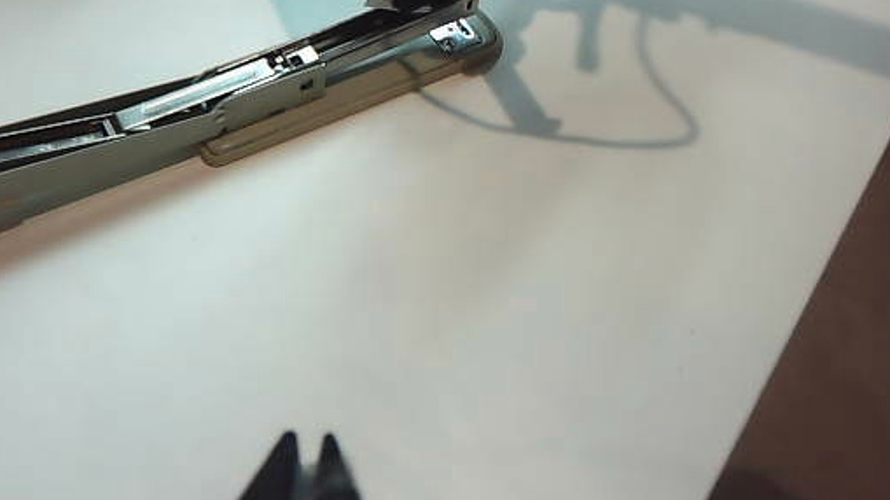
What's the straight-line gap from fingertip to the whole stapler @ (x=159, y=116)? 23.5 centimeters
